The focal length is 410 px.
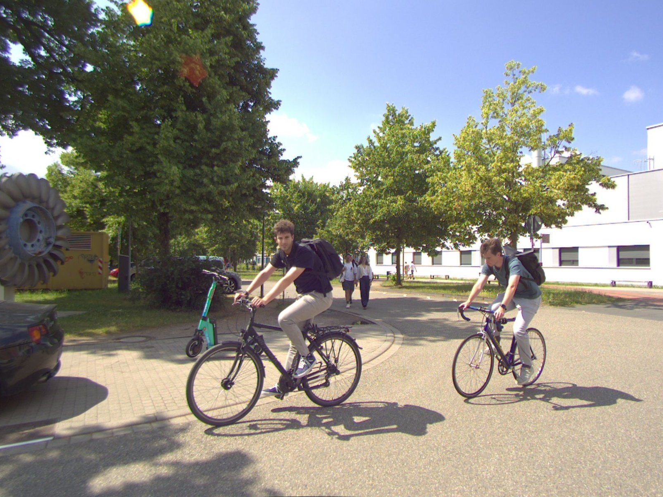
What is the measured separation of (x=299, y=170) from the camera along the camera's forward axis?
4493 cm

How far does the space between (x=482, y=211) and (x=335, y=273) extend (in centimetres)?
1608

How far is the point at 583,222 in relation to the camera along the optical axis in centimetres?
3283

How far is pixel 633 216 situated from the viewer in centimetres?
2990

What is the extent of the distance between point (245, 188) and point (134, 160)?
3181 mm

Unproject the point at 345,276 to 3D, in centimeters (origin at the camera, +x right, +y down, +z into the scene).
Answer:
(14, 26, 400)

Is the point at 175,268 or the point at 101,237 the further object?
the point at 101,237

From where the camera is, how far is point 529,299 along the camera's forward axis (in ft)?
16.0

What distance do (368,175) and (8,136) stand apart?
54.9 feet

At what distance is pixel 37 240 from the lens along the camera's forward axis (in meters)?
9.15

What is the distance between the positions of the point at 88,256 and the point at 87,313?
10356 millimetres

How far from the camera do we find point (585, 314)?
11.1 meters

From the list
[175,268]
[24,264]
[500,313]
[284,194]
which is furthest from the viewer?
[284,194]

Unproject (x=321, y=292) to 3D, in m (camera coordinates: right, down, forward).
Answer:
(-0.10, 0.41, 3.97)

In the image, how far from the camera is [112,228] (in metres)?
22.1

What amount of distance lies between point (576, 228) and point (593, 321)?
27.0 metres

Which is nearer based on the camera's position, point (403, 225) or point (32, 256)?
point (32, 256)

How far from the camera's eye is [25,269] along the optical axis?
8824mm

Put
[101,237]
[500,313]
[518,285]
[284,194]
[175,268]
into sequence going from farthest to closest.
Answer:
[284,194] > [101,237] > [175,268] > [500,313] > [518,285]

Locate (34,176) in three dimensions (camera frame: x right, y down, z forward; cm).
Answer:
(-670, -156, 893)

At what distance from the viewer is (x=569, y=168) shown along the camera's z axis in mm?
16131

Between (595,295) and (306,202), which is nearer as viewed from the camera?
(595,295)

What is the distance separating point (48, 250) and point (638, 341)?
1250 centimetres
